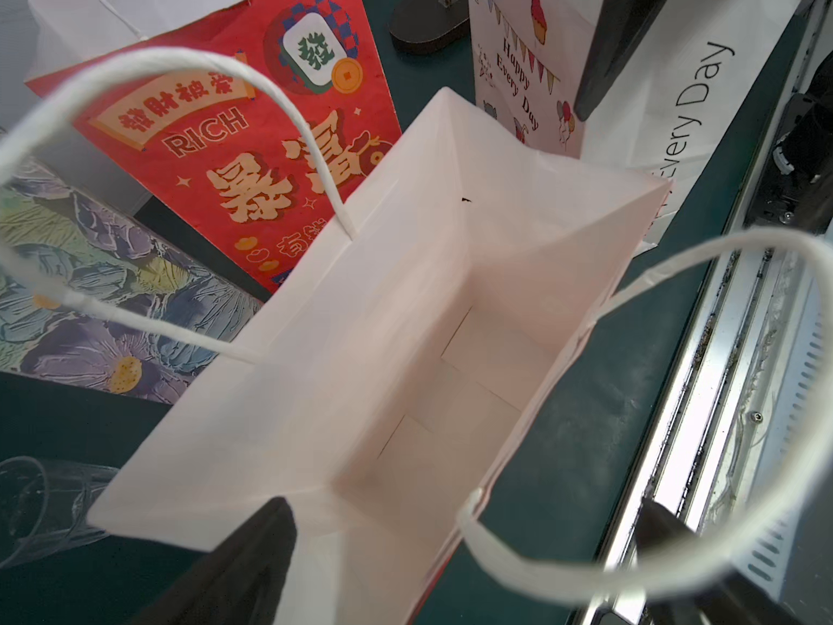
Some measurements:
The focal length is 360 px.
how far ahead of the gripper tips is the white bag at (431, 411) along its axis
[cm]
22.9cm
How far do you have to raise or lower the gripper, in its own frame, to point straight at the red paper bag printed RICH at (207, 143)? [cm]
up 7.1cm
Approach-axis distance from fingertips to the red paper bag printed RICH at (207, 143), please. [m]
0.239m
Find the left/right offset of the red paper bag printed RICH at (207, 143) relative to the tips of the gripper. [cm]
left 19.4cm
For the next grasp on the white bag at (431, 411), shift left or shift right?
left
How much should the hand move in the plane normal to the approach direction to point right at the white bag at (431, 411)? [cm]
left 3.2cm, down 16.5cm
